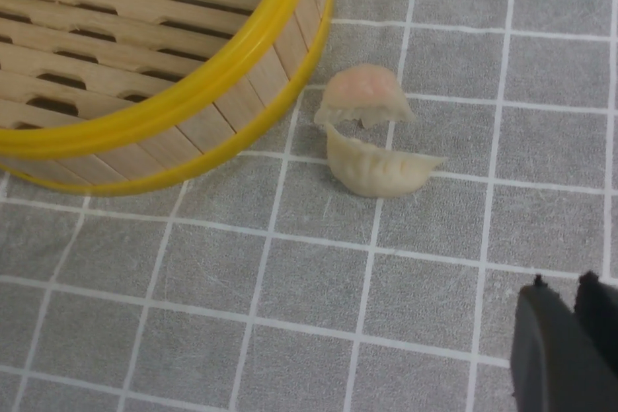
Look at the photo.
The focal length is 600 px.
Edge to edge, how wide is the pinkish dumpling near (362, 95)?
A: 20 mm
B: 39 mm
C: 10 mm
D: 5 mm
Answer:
B
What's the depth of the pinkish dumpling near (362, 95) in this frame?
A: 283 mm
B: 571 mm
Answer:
A
